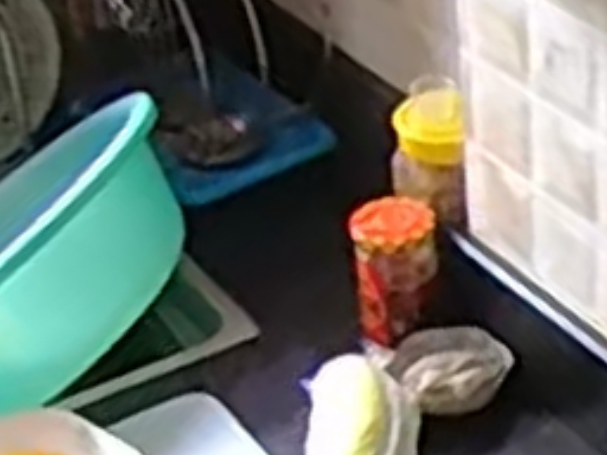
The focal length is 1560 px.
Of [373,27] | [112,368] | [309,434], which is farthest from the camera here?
[373,27]

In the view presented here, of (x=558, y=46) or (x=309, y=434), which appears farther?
(x=309, y=434)

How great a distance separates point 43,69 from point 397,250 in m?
0.463

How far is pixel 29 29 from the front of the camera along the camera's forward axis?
148.9 cm

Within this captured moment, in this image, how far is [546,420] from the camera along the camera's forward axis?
1.172 m

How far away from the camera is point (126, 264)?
3.995ft

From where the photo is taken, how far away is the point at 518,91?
43.03 inches

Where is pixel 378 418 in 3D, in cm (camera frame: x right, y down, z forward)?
(5.3, 13.6, 110.6)

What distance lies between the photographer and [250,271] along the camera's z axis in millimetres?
1433

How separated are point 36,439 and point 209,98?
0.438 meters

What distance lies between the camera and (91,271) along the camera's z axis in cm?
119.5

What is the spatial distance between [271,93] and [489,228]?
1.127 ft

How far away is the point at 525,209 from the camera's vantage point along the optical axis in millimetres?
1145

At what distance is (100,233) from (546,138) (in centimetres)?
34.3

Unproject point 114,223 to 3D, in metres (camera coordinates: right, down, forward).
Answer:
(-0.144, -0.002, 1.198)

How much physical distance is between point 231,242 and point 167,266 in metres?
0.177

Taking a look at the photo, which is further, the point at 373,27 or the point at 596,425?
the point at 373,27

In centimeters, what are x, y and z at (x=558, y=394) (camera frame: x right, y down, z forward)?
(19.3, 12.7, 117.3)

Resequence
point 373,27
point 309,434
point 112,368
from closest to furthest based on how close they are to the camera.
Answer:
point 309,434, point 112,368, point 373,27

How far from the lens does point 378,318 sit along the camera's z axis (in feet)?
4.098

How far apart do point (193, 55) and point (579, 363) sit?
0.484m

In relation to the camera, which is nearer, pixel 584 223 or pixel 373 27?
pixel 584 223

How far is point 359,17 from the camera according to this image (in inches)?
56.32
